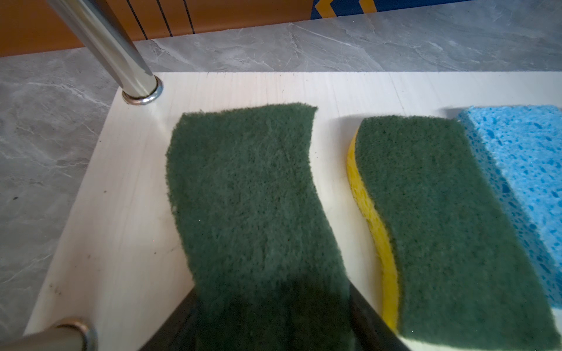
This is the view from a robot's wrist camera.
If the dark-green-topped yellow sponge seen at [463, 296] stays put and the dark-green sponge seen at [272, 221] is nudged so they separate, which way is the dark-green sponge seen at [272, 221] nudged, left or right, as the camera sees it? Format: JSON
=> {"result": "left"}
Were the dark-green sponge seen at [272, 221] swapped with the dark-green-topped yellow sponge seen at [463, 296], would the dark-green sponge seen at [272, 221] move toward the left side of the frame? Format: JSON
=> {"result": "no"}
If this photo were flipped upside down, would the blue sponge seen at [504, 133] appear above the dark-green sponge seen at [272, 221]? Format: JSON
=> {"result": "no"}
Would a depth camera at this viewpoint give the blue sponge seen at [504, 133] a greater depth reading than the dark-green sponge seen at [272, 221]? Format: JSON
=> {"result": "yes"}
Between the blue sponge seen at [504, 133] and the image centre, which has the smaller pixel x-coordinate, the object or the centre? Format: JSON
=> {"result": "the centre"}
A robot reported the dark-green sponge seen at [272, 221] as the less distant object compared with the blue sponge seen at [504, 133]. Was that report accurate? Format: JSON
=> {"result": "yes"}
